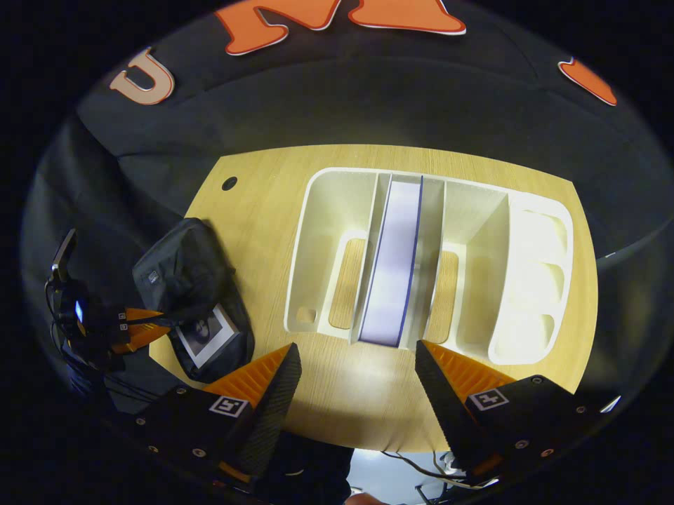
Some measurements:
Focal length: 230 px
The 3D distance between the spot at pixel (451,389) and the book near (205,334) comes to 45.8 cm.
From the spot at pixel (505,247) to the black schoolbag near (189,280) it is 54.7 cm.
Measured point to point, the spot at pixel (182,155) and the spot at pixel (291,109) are 50.1 cm apart.
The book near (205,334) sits 37.7 cm from the camera.
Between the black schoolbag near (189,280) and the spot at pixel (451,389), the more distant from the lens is the black schoolbag near (189,280).
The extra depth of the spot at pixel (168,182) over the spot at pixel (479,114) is 43.3 cm.
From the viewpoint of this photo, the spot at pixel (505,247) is 20.3 cm away.
